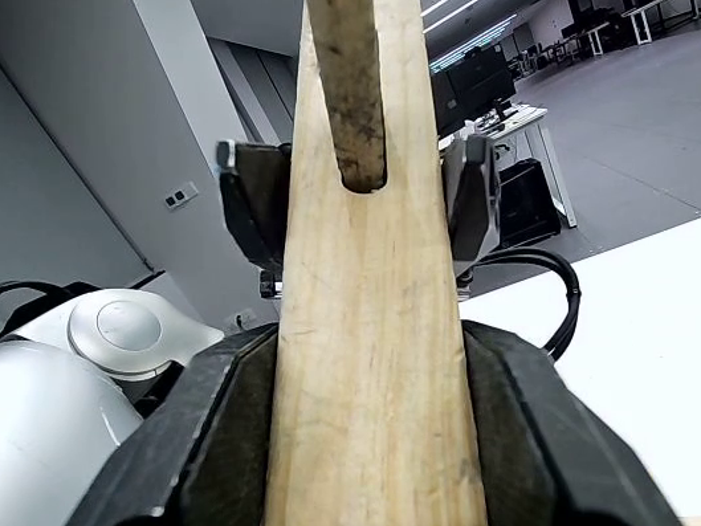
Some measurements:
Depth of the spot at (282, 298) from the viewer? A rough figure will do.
The camera is 93 mm from the spot at (282, 298).
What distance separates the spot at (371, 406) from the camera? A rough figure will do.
Depth: 77 mm.
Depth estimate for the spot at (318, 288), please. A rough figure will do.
It's about 93 mm away.
